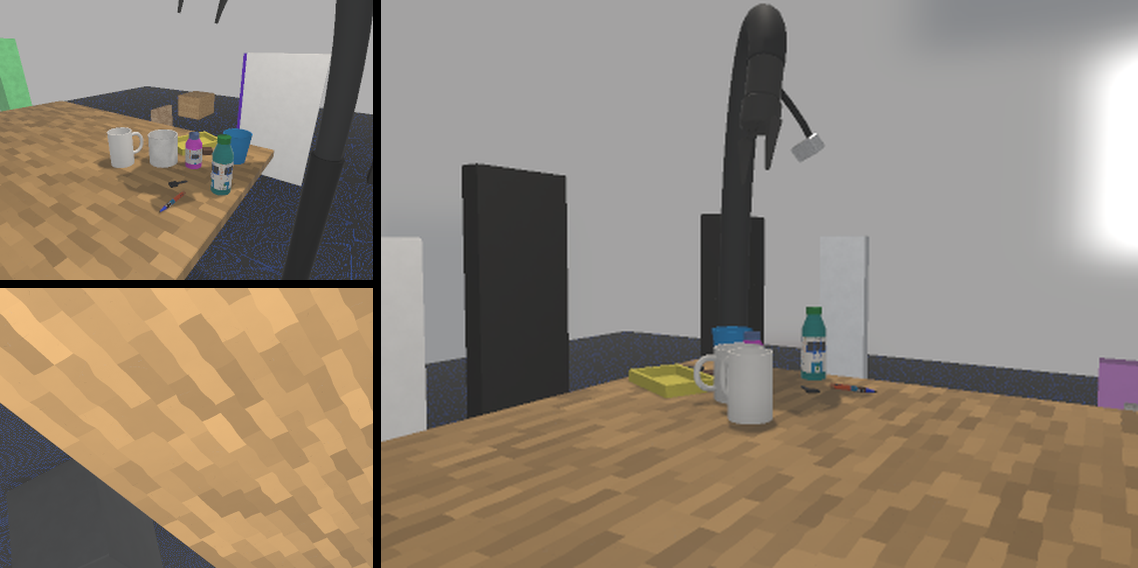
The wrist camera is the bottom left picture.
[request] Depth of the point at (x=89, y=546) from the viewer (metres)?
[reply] 1.799 m.
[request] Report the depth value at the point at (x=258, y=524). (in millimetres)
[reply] 923 mm.
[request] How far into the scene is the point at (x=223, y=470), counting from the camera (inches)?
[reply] 31.6 in.
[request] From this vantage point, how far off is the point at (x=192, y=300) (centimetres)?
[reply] 58.7 cm.
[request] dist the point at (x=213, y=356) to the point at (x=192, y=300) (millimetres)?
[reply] 75 mm.
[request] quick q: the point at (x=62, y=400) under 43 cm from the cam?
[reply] Nope.
